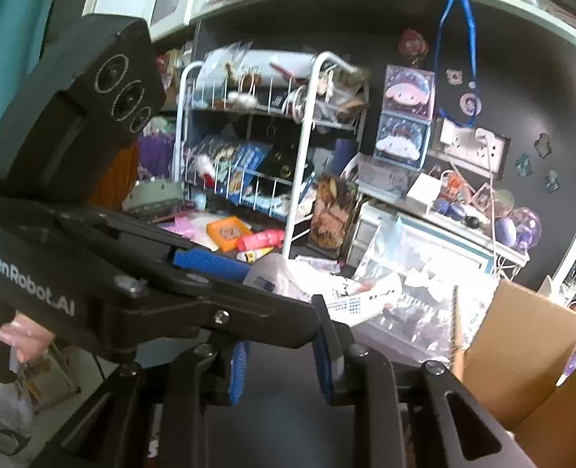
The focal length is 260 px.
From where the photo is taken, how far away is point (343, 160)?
0.493m

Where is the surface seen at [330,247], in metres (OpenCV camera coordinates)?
(0.084, 0.027, 0.503)

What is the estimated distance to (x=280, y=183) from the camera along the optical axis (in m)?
0.436

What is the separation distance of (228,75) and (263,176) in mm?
216

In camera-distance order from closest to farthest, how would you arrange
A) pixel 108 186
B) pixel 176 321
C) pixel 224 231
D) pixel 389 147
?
pixel 176 321
pixel 108 186
pixel 389 147
pixel 224 231

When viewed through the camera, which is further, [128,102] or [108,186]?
[108,186]

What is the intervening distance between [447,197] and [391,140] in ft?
0.454

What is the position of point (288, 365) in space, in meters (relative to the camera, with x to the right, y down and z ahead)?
(0.001, 0.152, 0.268)

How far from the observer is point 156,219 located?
1.369 ft

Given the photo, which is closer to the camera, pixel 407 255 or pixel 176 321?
pixel 176 321

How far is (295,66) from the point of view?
343 millimetres

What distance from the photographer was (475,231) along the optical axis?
12.66 inches

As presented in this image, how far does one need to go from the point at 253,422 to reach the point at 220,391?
18.9 centimetres

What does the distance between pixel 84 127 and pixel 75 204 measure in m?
0.041

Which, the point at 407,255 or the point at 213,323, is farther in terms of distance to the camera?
the point at 407,255

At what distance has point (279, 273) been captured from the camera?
137 millimetres

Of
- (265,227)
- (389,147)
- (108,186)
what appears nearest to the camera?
(108,186)

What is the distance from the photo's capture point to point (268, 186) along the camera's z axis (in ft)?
1.482

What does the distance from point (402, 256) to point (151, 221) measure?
42.0 centimetres

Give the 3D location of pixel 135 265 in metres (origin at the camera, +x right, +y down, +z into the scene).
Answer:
(-0.042, 0.009, 0.062)

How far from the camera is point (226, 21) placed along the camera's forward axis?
0.476 meters

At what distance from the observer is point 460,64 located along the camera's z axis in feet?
1.189

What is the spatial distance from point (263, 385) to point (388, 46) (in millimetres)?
658
